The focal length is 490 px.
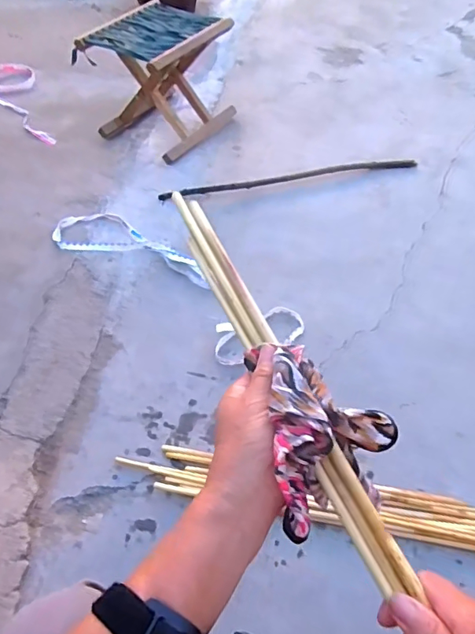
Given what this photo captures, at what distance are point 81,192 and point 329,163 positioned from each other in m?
0.64

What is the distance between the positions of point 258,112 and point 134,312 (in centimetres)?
76.5

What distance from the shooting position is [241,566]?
1.012 ft

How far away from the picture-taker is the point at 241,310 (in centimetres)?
41.0

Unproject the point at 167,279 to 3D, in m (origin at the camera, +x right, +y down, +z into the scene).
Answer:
(-0.147, -0.079, 1.037)

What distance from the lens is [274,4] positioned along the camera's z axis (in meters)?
1.85

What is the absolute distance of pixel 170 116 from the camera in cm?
128.9

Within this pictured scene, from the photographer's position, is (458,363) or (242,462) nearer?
(242,462)

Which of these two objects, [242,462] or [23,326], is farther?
[23,326]

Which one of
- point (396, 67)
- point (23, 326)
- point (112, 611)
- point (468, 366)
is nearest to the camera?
point (112, 611)

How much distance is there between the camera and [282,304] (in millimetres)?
1024

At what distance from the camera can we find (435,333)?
93.4cm

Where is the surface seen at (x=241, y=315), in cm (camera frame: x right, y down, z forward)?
(0.4, -0.1, 40.7)

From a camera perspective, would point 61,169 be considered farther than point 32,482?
Yes

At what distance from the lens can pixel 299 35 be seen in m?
1.71

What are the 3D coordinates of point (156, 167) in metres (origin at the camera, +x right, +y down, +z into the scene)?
(-0.207, -0.382, 1.255)

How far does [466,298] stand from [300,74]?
969 millimetres

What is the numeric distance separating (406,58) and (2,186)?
1275mm

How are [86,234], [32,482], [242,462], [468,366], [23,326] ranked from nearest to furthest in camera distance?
[242,462]
[32,482]
[468,366]
[23,326]
[86,234]

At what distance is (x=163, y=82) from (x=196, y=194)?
0.34m

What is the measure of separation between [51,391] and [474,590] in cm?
73.7

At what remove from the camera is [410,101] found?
4.605 feet

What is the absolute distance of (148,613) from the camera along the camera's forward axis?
27.1 centimetres
